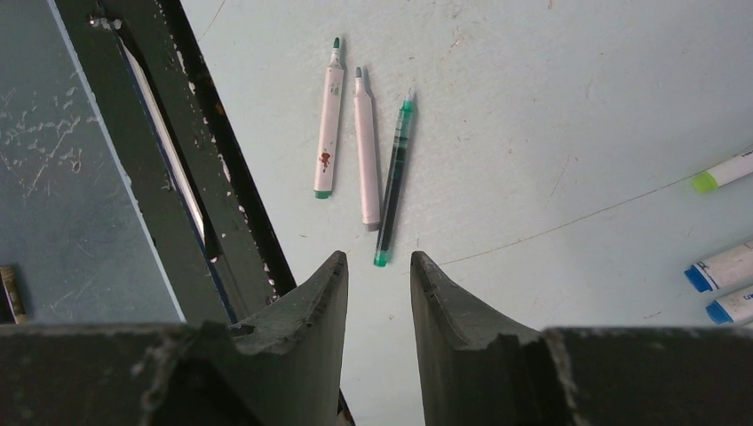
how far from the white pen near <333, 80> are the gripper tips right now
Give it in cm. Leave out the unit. 16.0
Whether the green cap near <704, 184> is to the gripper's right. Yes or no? yes
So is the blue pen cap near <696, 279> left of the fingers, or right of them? right
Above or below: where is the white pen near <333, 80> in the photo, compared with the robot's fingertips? above
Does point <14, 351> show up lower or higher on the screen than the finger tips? lower
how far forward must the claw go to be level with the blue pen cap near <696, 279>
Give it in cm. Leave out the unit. 1.8
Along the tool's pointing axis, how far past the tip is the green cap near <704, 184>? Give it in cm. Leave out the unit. 5.3
